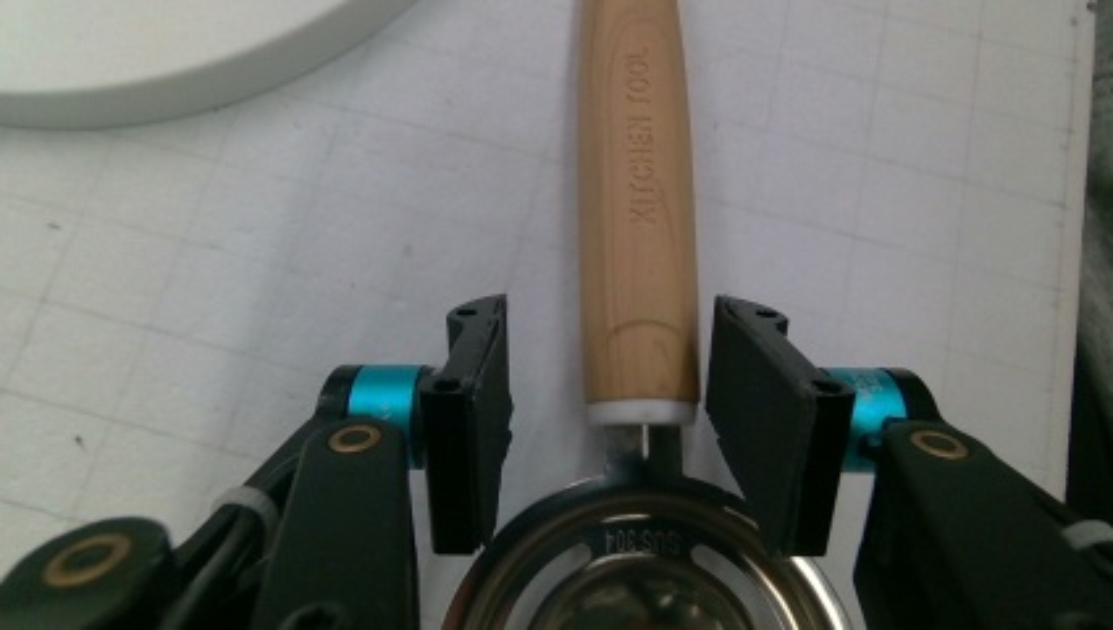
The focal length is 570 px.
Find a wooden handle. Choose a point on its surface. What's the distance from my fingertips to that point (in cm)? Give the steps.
Where the fingertips would meet: at (605, 352), depth: about 11.4 cm
Wooden handle: at (636, 135), depth: about 10.9 cm
Forward = object depth - fingertip depth = 10.9 - 11.4 = -0.5 cm
Right of the fingertips: about 0.6 cm
Down from the fingertips: about -4.2 cm
Distance = sqrt(forward^2 + right^2 + down^2) = sqrt((-0.5)^2 + 0.6^2 + (-4.2)^2) = 4.3 cm
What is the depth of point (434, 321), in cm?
12.0
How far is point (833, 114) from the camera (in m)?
0.13
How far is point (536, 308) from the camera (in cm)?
12.1
